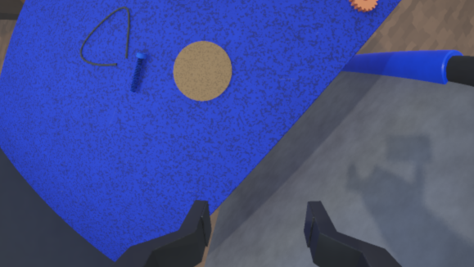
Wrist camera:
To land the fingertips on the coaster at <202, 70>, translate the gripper 9.5cm to the left, 6.5cm up and 29.6cm forward.
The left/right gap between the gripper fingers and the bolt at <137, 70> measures 21.5cm to the left.
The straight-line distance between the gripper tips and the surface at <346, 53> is 35.0cm.
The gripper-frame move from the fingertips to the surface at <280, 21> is 3.6cm to the right, 14.8cm up and 30.1cm forward.
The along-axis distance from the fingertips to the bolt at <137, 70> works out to 28.9cm.
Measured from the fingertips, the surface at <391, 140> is 40.9cm away.
